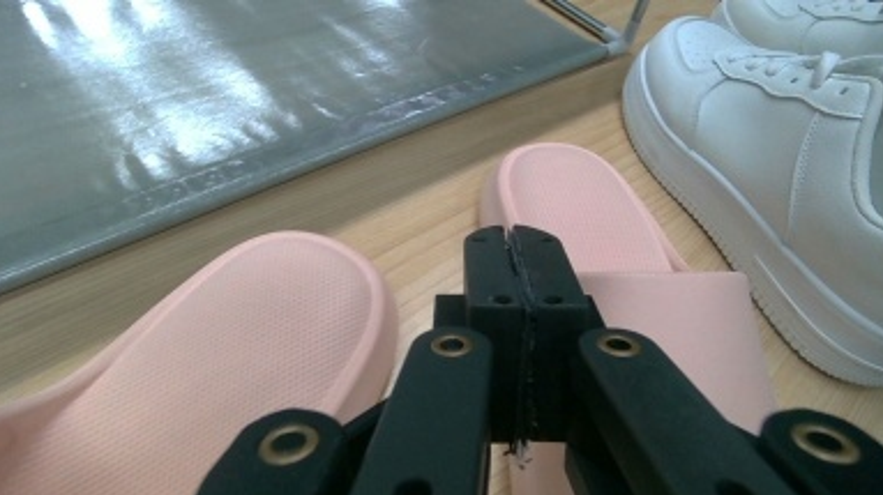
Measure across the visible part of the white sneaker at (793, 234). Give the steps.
Real size: about 16.0 cm
Edges: (793, 56), (793, 346)
Apparent size = 346 - 56 = 290 px
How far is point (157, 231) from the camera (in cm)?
23.6
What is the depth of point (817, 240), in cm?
23.5
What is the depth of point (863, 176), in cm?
22.1
